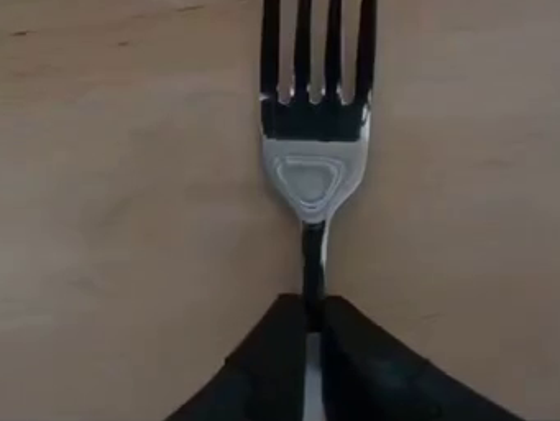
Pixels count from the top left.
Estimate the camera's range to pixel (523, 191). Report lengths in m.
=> Close to 0.109 metres.
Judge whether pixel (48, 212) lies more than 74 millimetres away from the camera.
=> yes
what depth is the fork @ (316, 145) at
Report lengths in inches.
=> About 4.1 inches from the camera.
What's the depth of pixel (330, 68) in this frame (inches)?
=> About 4.1 inches.
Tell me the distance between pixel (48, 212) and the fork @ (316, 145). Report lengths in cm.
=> Somewhere around 5.8 centimetres.
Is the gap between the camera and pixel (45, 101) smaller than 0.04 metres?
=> no
